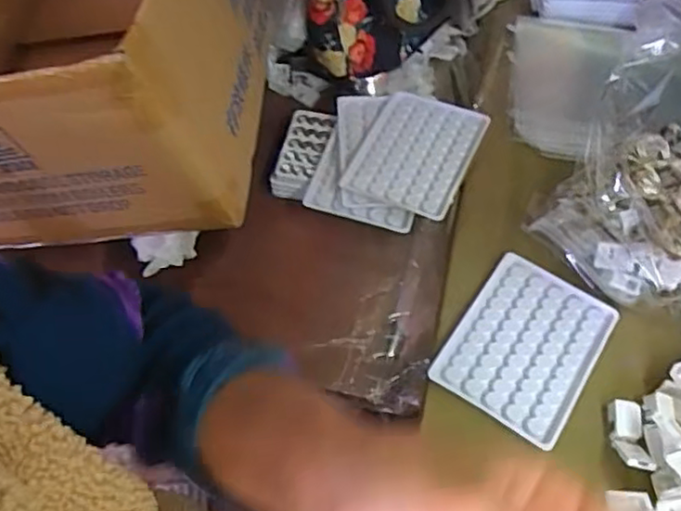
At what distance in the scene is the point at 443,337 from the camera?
47.0 centimetres

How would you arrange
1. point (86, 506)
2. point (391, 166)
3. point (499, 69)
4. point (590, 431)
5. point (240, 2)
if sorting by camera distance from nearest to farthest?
point (86, 506) < point (590, 431) < point (240, 2) < point (391, 166) < point (499, 69)

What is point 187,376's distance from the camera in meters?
0.332

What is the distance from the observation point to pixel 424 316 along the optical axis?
1.716 feet

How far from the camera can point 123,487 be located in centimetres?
28.1

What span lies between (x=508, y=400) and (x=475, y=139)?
24.5 centimetres

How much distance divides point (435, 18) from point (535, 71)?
0.372 ft

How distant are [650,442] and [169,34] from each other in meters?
0.404

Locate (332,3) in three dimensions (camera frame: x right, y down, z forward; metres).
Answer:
(-0.007, -0.213, 0.548)

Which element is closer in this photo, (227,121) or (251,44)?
(227,121)

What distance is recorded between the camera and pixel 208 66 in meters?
0.440

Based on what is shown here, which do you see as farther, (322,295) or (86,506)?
(322,295)

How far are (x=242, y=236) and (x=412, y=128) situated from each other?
18.2cm

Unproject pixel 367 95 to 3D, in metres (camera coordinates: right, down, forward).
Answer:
(0.026, -0.151, 0.614)

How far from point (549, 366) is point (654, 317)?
0.299 ft

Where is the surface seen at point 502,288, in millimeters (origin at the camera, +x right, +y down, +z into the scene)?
(123, 25, 492)

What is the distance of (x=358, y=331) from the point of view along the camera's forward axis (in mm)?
518

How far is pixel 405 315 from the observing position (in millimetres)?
523

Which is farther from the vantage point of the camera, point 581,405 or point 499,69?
point 499,69

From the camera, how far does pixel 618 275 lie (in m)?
0.470

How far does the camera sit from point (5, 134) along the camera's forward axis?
1.309 feet

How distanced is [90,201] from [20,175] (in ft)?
0.155

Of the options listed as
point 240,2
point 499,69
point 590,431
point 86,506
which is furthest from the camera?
point 499,69
